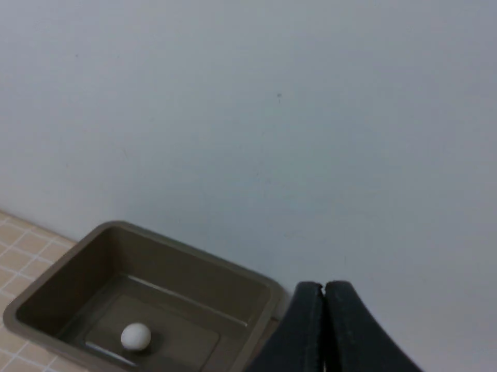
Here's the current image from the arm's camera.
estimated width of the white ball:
3.9 centimetres
